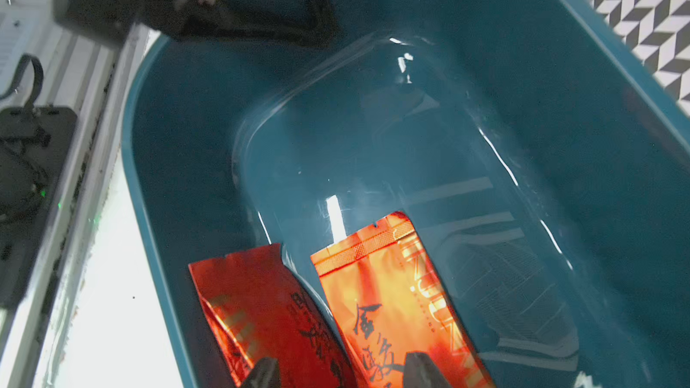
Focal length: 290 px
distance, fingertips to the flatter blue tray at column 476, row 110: 0.160 m
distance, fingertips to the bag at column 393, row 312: 0.052 m
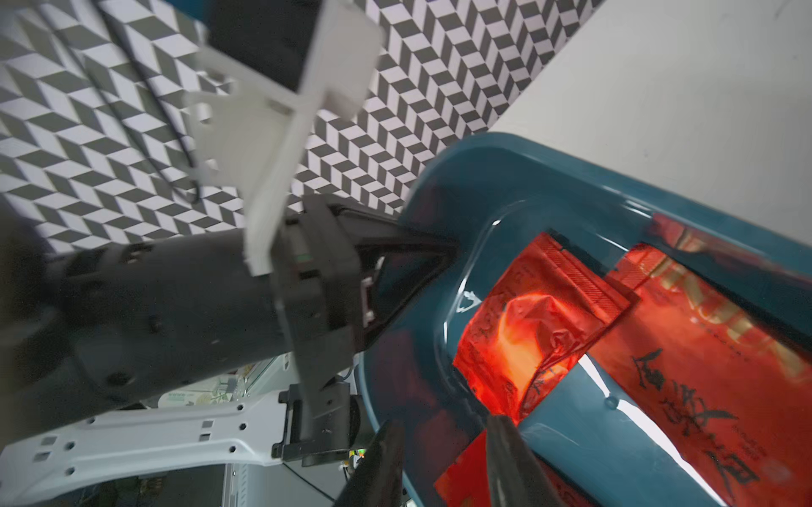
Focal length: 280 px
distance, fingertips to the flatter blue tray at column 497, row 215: 0.123 m
